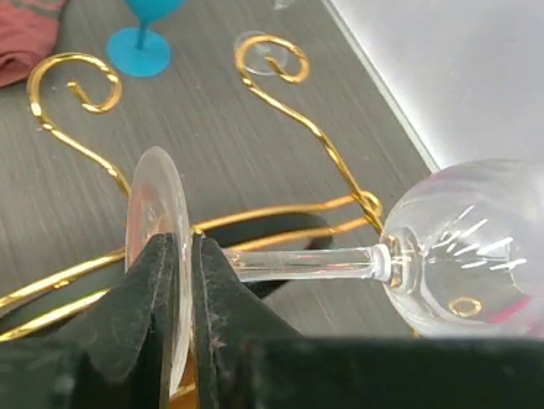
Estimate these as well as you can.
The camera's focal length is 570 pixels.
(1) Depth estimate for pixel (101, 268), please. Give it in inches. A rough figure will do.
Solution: 9 in
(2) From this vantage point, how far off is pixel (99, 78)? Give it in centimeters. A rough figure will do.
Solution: 61 cm
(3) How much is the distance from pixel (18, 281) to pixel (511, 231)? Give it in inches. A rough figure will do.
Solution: 17 in
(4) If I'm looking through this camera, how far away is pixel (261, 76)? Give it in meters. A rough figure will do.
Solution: 0.69 m
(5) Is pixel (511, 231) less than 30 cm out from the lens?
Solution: Yep
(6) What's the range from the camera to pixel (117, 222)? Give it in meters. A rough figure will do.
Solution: 0.55 m
